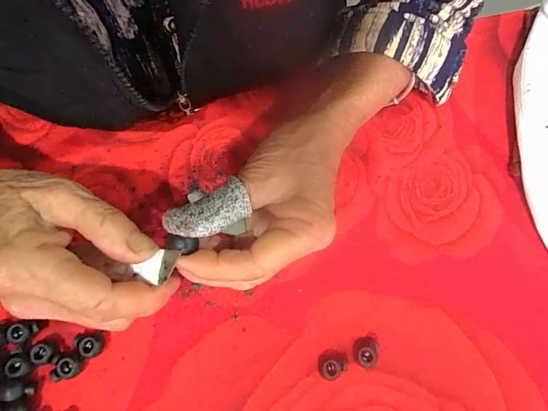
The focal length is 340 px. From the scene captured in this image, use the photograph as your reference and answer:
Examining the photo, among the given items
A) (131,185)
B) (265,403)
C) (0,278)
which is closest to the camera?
(0,278)

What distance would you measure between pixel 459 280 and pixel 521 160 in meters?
0.103

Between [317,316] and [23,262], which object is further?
[317,316]

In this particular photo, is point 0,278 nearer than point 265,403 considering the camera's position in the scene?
Yes

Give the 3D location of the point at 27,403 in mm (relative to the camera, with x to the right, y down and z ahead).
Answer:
(-153, 123, 214)

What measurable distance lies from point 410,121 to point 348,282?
0.469ft

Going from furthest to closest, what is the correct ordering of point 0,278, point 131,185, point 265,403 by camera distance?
point 131,185 → point 265,403 → point 0,278

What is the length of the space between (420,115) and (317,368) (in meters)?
0.212

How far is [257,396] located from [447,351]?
134 millimetres

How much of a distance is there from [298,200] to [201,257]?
60 mm

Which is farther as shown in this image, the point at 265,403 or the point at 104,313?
the point at 265,403

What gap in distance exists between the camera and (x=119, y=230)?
0.171m

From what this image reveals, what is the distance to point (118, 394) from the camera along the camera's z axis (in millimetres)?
225

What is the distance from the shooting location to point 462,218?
265mm

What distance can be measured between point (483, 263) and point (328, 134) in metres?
0.156

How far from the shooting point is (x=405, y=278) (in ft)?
0.827

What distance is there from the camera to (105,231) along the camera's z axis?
169 mm

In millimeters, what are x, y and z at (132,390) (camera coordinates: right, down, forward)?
(-93, 122, 226)

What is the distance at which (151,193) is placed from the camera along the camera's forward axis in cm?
26.0

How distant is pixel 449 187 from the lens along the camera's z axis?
10.67 inches

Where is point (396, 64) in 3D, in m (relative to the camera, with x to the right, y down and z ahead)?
(0.084, -0.097, 0.236)

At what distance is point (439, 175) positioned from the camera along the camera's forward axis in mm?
273

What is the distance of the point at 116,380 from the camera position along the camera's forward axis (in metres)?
0.227
